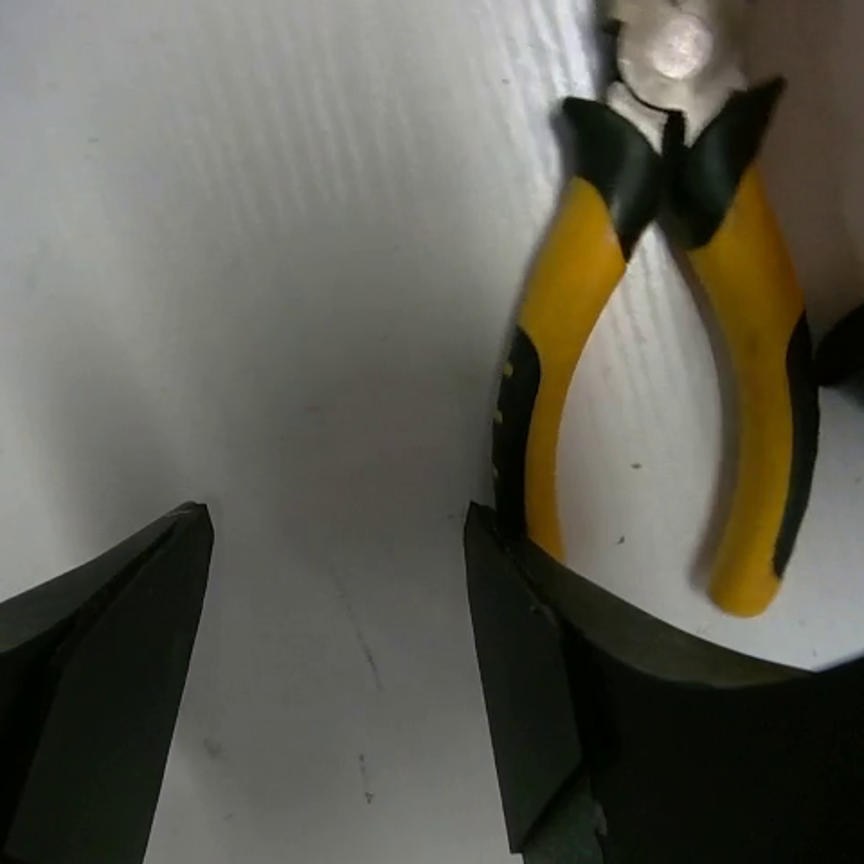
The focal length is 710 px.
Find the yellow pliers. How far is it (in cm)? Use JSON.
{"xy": [672, 139], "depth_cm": 11.6}
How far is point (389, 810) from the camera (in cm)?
18.0
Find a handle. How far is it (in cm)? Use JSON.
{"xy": [738, 256], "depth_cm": 11.8}
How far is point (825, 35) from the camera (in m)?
0.114
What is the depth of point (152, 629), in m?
0.111
